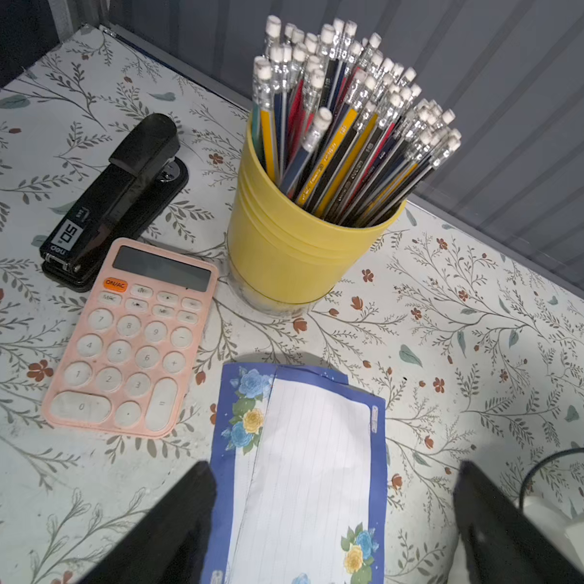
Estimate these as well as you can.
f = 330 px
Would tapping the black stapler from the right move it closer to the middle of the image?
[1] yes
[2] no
2
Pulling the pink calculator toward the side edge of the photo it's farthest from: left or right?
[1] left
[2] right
2
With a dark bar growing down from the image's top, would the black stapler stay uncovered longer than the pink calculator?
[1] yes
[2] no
2
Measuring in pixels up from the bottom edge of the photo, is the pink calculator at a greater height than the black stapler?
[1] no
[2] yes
1
